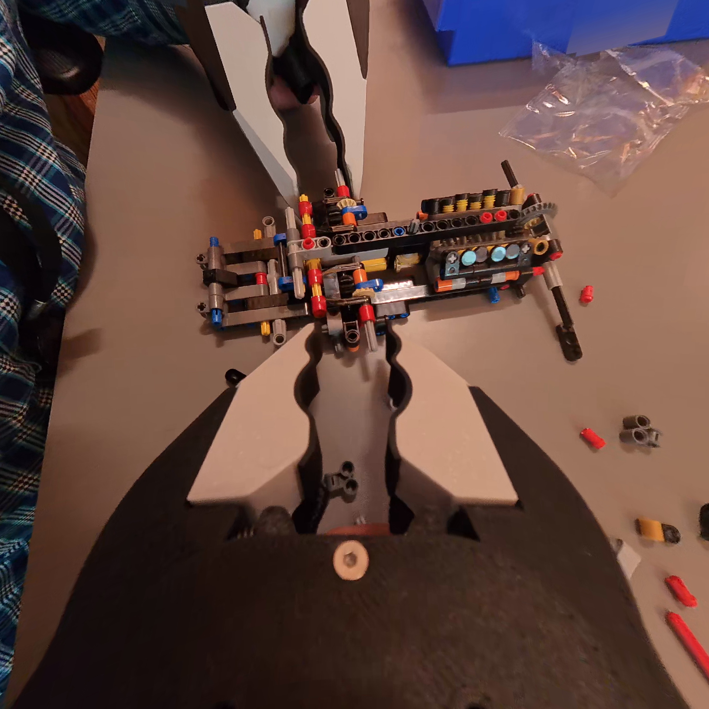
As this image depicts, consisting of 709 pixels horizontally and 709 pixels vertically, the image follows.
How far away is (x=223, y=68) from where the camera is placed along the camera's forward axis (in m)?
0.152

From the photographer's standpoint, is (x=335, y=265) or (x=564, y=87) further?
(x=564, y=87)

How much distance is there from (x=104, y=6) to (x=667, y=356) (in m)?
0.454

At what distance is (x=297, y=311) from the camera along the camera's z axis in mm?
170

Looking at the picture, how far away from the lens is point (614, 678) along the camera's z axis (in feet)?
0.126

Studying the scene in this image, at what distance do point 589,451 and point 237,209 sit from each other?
0.847 feet

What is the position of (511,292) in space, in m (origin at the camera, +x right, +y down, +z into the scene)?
(0.097, -0.039, 0.184)

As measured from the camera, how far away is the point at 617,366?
6.57 inches

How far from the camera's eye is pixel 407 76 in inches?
10.13

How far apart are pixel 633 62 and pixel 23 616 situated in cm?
52.3

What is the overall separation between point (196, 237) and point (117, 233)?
5.4 cm

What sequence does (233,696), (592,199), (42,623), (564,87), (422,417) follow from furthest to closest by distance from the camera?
(564,87)
(592,199)
(42,623)
(422,417)
(233,696)

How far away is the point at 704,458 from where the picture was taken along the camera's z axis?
150 millimetres

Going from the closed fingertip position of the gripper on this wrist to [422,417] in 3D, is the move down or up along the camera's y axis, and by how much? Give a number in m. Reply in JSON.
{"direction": "down", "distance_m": 0.032}

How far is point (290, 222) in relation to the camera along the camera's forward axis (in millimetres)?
164

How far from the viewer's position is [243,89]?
157 millimetres

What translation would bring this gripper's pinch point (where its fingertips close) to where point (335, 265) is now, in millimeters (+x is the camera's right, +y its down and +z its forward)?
(-11, -35, 15)

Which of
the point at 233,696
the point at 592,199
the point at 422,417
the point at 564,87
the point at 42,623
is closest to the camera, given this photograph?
the point at 233,696

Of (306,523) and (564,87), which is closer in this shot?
(306,523)

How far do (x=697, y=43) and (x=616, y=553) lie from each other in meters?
0.439

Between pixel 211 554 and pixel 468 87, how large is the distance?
350mm

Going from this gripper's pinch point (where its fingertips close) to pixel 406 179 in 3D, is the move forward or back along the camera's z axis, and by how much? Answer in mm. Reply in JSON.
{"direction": "forward", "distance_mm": 65}

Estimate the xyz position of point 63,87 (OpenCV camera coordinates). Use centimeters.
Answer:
(-24.2, -22.2, 24.7)

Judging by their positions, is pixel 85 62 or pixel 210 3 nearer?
pixel 210 3

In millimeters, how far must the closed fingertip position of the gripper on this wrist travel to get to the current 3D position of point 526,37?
300

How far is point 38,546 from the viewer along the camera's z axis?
0.454 ft

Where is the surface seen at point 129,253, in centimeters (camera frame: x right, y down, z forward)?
(-14.9, -6.6, 19.6)
